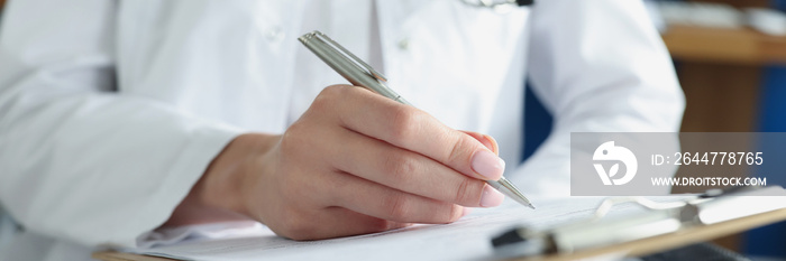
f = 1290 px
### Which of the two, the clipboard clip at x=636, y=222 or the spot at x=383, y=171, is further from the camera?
spot at x=383, y=171

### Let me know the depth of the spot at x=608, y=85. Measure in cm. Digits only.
89.0

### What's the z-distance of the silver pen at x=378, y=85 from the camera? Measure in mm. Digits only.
593

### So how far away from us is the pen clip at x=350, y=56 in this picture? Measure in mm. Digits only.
597

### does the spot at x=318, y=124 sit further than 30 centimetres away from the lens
Yes

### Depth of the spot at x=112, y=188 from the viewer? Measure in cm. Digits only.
71.7

